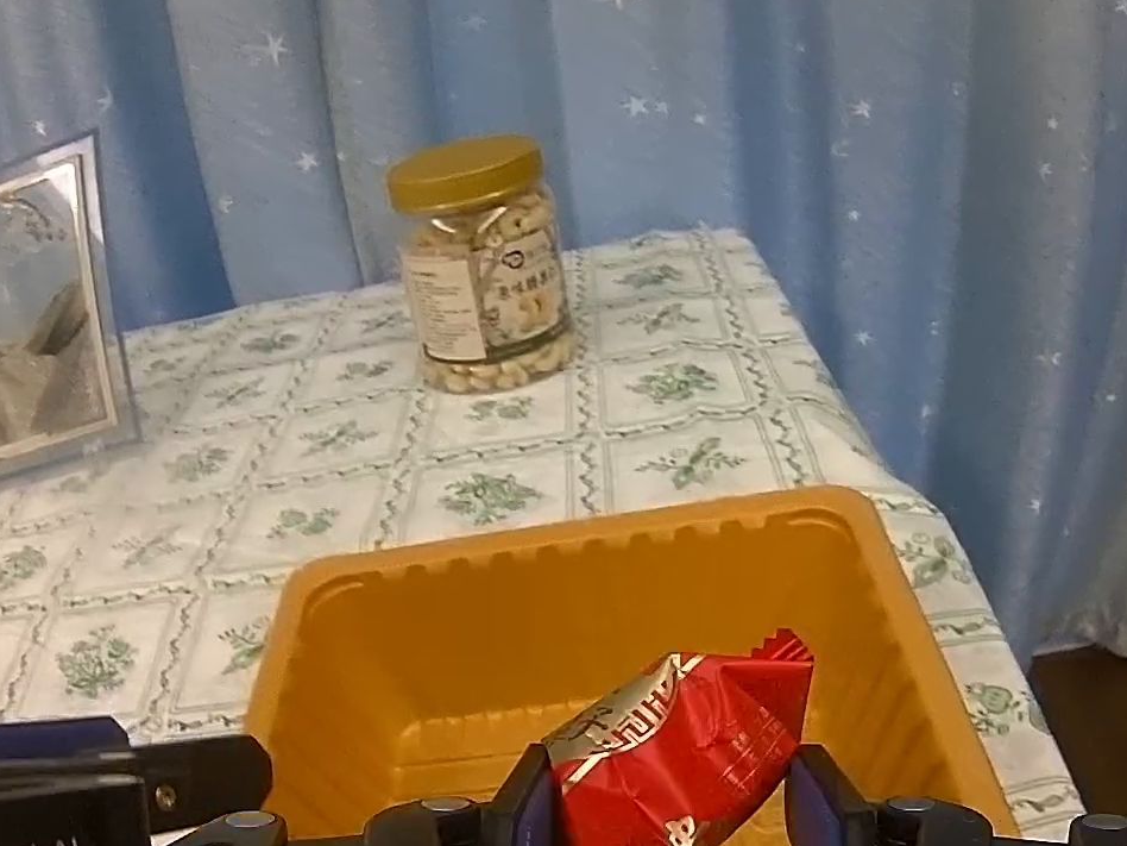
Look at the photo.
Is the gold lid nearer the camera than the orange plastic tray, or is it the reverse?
The orange plastic tray.

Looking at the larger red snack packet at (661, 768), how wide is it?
2.9 centimetres.

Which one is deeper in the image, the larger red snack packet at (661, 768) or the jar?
The jar.

